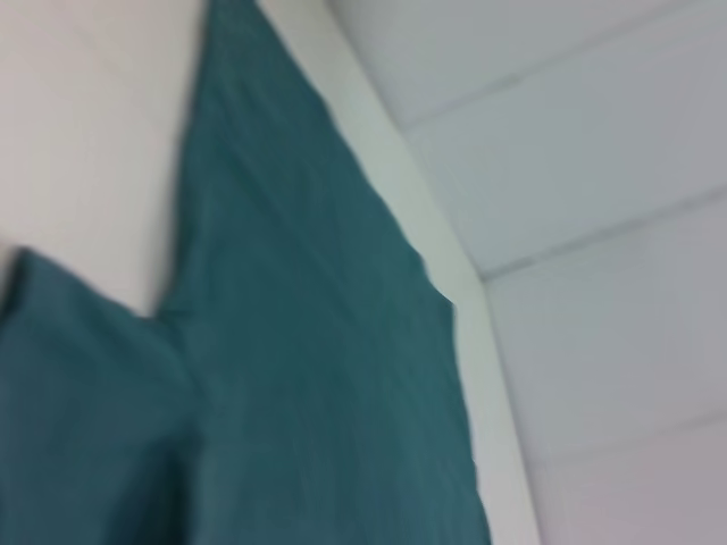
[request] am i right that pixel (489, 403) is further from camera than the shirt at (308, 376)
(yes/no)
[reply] yes
